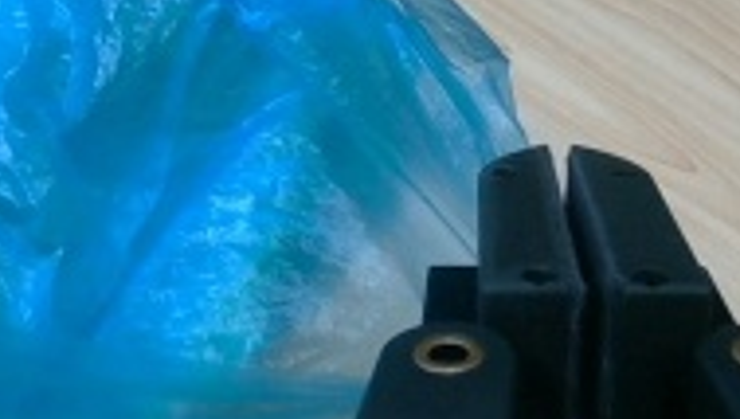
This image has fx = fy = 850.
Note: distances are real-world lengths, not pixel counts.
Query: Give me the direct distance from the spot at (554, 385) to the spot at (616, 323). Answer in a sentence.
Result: The spot at (616, 323) lies at a distance from the spot at (554, 385) of about 0.008 m.
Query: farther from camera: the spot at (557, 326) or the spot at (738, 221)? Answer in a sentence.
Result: Out of the spot at (557, 326) and the spot at (738, 221), the one further from the camera is the spot at (738, 221).
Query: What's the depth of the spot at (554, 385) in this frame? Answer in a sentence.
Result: Relative to the camera, the spot at (554, 385) sits at a depth of 0.076 m.
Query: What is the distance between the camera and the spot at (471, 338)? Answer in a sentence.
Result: The spot at (471, 338) has a depth from the camera of 0.072 m.
